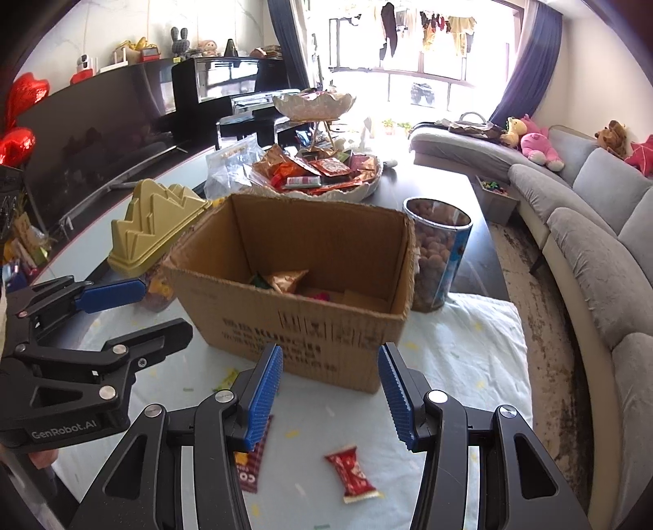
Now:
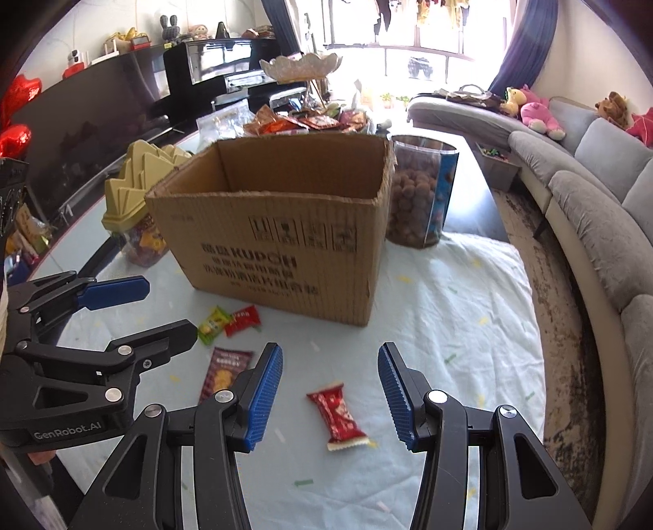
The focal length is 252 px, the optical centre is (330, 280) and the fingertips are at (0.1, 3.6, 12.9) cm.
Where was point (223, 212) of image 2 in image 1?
[250, 301]
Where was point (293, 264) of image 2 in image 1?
[317, 350]
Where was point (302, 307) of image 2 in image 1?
[318, 376]
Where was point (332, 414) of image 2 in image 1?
[348, 473]
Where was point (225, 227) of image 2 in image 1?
[251, 312]
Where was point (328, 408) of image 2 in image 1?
[344, 468]
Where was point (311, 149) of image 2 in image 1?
[330, 217]
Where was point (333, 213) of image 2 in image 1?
[364, 323]
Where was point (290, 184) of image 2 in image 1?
[306, 248]
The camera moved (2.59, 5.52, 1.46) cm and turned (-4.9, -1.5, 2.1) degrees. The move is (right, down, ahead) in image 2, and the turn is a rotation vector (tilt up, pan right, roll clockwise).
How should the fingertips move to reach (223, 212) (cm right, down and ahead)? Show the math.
Match in image 1: (250, 301)
Lens distortion: too large to triangulate
Depth by eye ≈ 17.7 cm
Right of the camera ≈ -8.2 cm
Down from the camera ≈ -5.3 cm
Offset = (right, down, depth) − fingertips = (-8.2, -5.3, 17.7) − (0.1, 3.6, 12.9) = (-8.3, -8.9, 4.8) cm
If I closed now, would that point be between the fingertips? no
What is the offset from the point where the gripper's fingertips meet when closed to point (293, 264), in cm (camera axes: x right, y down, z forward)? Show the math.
Match in image 1: (317, 350)
Lens distortion: small
Corrected for the turn = (317, 350) rotated by (4.9, 1.5, -2.1) degrees = (326, 328)
Shift in y = 328 − 264 = 64 px
Pixels from centre = 328 − 280 = 48 px
Depth = (focal length × move down − pixels from centre × move ahead) ÷ shift = (252 × 5.52 − 48 × 1.46) ÷ 64 = (1391.04 − 70.08) ÷ 64 = 1320.96 ÷ 64 = 20.6 cm
Right of the camera = (x − centre x) × depth ÷ focal length = (293 − 330) × 20.6 ÷ 252 = -3.0 cm
Down from the camera = (y − centre y) × depth ÷ focal length = (264 − 280) × 20.6 ÷ 252 = -1.3 cm
Offset = (right, down, depth) − fingertips = (-3.0, -1.3, 20.6) − (0.1, 3.6, 12.9) = (-3.1, -4.9, 7.7) cm
If I closed now, would that point be between the fingertips? no
